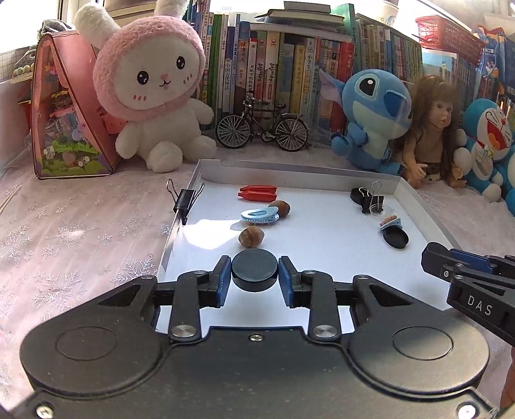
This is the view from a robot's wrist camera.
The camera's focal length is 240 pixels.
If this were one lens of a stereo pair, which would show the smaller disparity between left and right images: the black round cap at <254, 267> or the blue clip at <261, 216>? -> the blue clip
Suppose the black round cap at <254, 267> and the blue clip traded spots. Would the black round cap at <254, 267> then be nearer the camera than the blue clip? -> no
